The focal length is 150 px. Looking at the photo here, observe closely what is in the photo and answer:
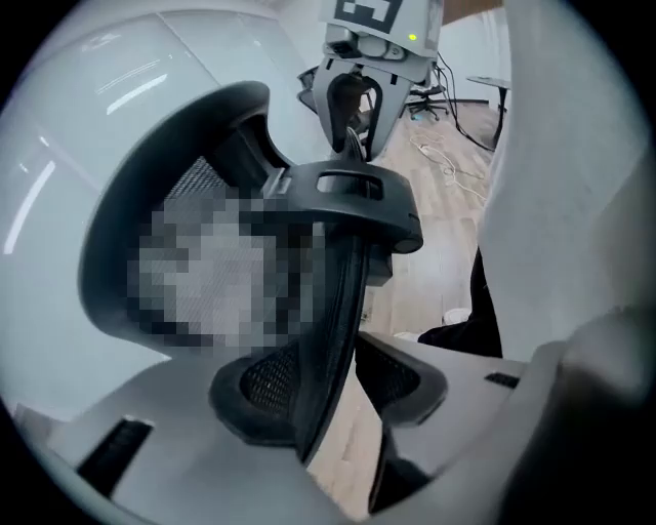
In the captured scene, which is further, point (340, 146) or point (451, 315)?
point (451, 315)

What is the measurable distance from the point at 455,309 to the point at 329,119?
3.072 feet

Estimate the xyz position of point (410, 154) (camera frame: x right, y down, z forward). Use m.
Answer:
(0.805, -1.049, 1.247)

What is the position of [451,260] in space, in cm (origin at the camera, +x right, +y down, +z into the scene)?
(72.6, 0.3, 77.6)

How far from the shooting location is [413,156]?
1.22 m

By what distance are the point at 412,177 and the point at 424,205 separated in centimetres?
33.0

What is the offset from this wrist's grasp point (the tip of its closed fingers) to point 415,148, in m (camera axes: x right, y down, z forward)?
(0.882, -1.208, 1.149)

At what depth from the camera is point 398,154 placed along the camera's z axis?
1.30 m

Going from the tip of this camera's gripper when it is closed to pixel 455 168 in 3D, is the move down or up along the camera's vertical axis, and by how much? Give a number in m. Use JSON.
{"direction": "up", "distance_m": 0.851}

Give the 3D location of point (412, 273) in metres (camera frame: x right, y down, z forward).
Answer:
(0.491, 0.075, 0.842)

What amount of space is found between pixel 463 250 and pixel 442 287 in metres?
0.29

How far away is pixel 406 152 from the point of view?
1277mm

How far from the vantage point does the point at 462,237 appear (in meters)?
0.80

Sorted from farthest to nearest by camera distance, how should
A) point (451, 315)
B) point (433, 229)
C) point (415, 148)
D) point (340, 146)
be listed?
point (415, 148)
point (433, 229)
point (451, 315)
point (340, 146)

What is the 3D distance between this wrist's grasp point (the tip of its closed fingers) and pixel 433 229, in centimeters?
107.3

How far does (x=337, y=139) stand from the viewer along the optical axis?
16.2 centimetres

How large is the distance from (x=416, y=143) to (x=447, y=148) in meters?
0.33

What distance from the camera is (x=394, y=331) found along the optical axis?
0.76 meters

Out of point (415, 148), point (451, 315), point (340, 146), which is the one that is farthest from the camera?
point (415, 148)

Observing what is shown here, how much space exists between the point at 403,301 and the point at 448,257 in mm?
388

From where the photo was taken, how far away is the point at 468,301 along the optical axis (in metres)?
0.65

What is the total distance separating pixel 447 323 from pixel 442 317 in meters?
0.05

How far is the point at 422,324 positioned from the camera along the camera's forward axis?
70.4 centimetres

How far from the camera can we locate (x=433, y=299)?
735 mm

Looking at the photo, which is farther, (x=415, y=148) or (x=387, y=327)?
(x=415, y=148)
